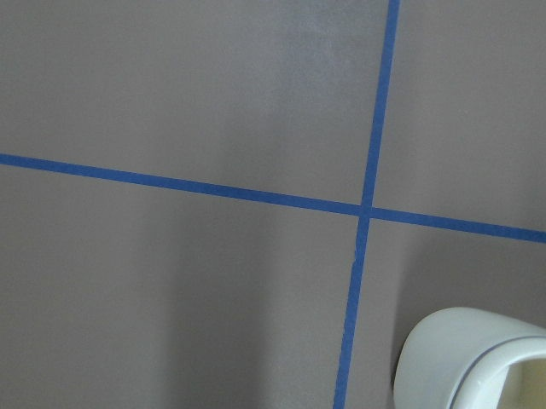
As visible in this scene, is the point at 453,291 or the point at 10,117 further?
the point at 10,117

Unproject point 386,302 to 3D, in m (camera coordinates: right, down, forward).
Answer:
(0.100, 0.089, 0.353)

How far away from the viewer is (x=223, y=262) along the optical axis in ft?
1.19

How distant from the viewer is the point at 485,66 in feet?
1.19

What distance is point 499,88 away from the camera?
36.2cm

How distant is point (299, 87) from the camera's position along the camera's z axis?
36.9 centimetres

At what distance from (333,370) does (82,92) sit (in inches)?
13.75

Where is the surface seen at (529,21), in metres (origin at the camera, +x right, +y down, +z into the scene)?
(0.237, -0.169, 0.364)

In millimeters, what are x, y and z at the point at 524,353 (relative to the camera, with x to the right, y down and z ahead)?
(138, 83, 217)

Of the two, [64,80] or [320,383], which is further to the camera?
[64,80]

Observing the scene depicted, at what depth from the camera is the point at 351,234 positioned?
0.36 m

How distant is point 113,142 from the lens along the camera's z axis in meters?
0.37

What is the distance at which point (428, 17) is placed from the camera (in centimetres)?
36.8

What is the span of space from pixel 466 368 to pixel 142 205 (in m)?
0.29

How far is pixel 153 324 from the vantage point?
36.1 cm

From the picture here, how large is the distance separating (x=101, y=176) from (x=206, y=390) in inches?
8.65

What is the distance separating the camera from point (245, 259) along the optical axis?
0.36m

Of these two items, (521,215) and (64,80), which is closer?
(521,215)

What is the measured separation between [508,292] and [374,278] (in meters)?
0.12

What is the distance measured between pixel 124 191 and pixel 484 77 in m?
0.35

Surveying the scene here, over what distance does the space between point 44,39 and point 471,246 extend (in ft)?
1.47
